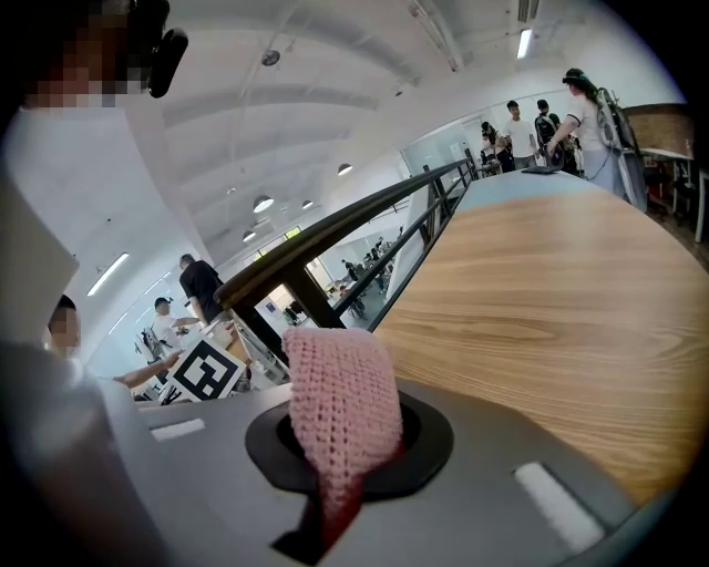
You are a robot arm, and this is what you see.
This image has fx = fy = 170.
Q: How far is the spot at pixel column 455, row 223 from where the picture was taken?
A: 67.6 cm
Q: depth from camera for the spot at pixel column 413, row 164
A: 442.9 cm
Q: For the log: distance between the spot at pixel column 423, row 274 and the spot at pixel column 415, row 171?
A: 577.8 cm
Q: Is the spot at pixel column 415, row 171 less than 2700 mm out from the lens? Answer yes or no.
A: no
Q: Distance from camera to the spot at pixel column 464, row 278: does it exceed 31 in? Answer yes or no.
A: no
